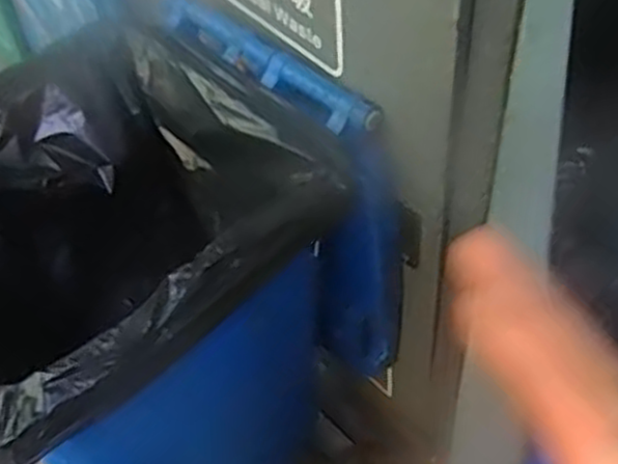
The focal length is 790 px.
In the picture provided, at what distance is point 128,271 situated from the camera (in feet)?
3.934

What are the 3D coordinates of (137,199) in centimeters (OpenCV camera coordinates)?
(-24.3, -4.2, 113.3)

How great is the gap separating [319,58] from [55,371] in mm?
474

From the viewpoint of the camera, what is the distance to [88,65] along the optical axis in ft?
3.427

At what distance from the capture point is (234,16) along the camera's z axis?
1027mm

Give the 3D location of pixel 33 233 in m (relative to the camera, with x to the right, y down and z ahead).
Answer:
(-0.365, 0.004, 1.057)

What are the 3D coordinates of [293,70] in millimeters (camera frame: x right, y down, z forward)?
(-18, -187, 965)

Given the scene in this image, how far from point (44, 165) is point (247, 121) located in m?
0.289

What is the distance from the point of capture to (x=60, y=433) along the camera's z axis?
706 millimetres

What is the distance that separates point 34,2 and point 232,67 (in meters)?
1.063

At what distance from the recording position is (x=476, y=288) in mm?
178

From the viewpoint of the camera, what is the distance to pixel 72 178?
1.045 metres

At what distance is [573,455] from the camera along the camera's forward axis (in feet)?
0.548

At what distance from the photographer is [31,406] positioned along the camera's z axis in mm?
678

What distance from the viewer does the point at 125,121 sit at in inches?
42.22
